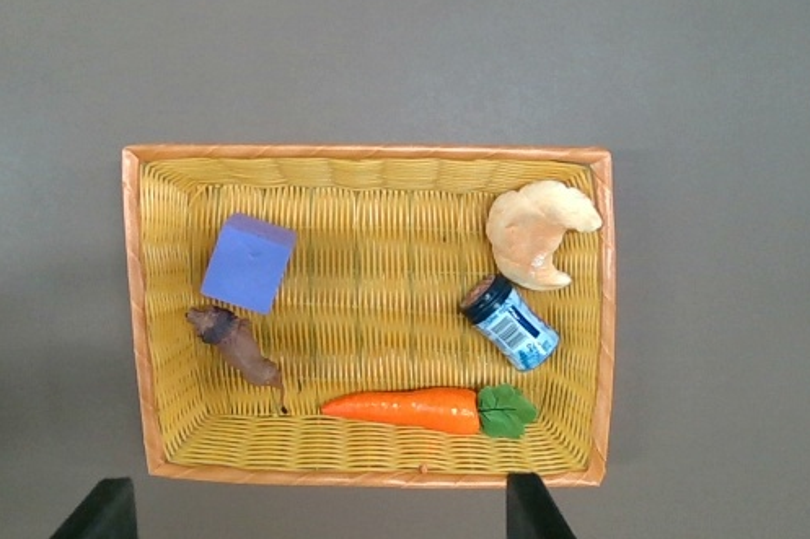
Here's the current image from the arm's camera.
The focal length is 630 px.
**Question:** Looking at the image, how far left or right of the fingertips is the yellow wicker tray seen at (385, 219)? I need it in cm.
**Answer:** 3.3 right

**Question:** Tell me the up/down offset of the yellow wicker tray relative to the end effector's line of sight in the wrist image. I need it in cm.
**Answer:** 4.5 up

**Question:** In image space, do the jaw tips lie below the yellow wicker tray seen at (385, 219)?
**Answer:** yes

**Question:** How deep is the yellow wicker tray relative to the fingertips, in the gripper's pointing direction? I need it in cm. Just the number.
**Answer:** 41.4

